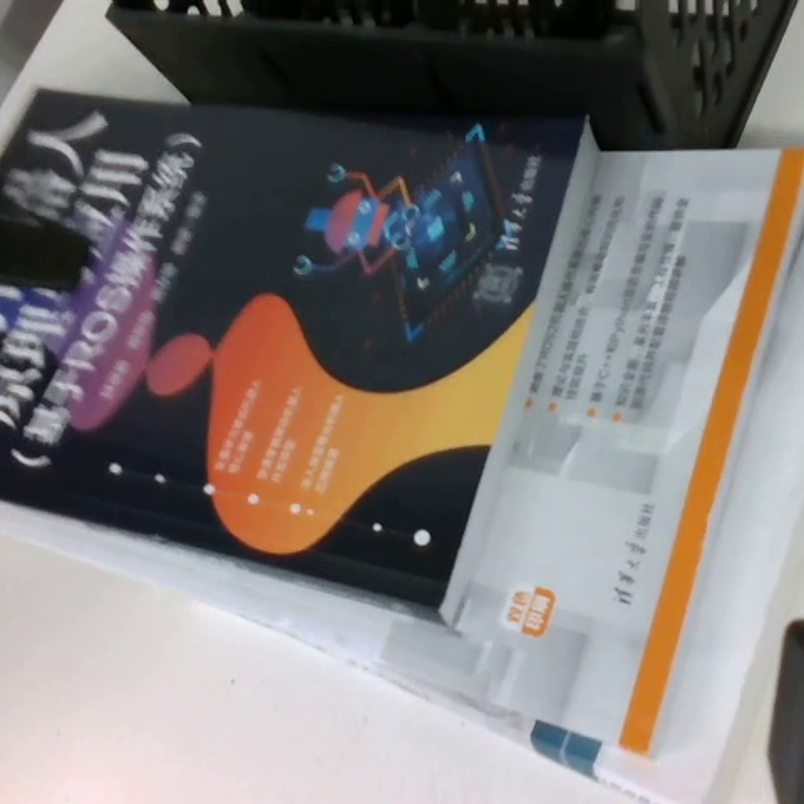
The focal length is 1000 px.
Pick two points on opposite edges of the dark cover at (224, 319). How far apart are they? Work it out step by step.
Actual span ≈ 17.5 cm
Opposite edges: (169, 538), (277, 110)
Span in pixels = √((277 - 169)² + (538 - 110)²) = 441 px
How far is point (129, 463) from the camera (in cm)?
36.7
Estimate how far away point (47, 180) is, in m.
0.445
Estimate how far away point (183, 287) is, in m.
0.389
